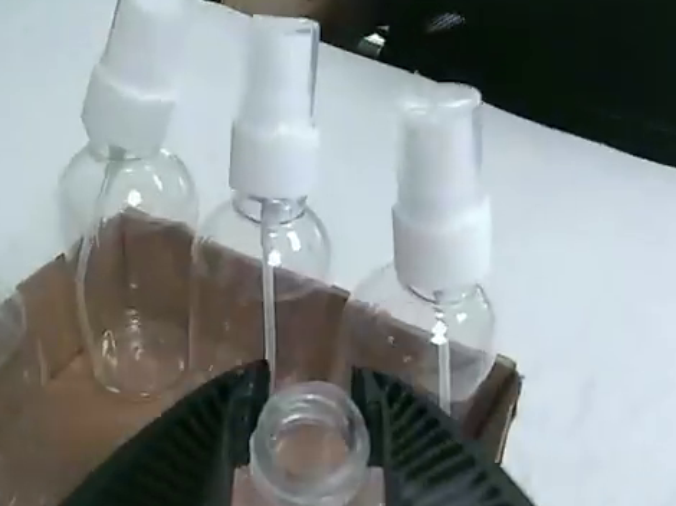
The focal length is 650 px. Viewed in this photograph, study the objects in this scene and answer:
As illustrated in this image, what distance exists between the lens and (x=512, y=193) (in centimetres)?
41.4

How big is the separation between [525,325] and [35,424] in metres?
0.224

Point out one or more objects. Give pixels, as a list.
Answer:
- open bottle (309,467)

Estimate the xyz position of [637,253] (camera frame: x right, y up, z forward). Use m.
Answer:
(0.176, -0.001, 0.382)

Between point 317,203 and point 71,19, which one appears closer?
point 317,203

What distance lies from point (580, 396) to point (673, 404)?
4.4 cm

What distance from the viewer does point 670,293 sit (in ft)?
1.169

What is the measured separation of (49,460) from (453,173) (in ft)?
0.613

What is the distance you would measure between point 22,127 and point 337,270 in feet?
0.707

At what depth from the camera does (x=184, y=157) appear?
396 mm

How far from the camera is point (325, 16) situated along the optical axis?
1.524 meters

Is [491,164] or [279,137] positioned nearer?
[279,137]

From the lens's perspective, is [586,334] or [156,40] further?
[586,334]

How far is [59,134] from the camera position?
39.5 cm

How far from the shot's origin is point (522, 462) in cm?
25.7

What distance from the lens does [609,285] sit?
1.163 feet

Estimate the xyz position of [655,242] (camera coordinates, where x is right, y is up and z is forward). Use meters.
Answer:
(0.191, 0.006, 0.392)

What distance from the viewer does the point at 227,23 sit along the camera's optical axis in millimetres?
556
